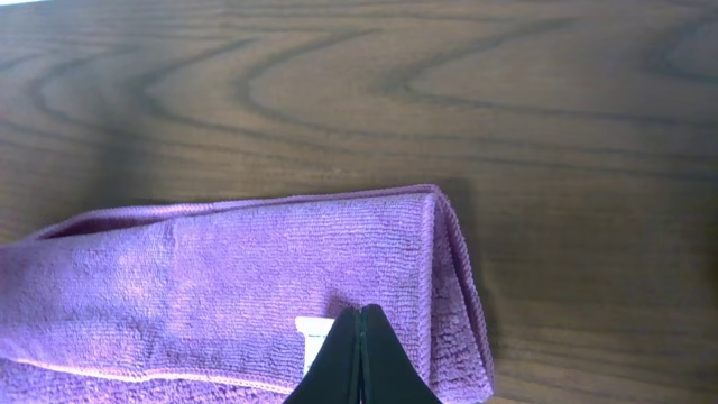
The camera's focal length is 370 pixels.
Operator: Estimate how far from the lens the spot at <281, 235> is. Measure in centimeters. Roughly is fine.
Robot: 17 cm.
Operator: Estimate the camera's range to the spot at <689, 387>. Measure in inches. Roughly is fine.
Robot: 5 in.
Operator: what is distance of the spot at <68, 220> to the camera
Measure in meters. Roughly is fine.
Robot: 0.23 m.
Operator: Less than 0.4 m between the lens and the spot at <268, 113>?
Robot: Yes.
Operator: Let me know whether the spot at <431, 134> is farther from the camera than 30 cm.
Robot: No.
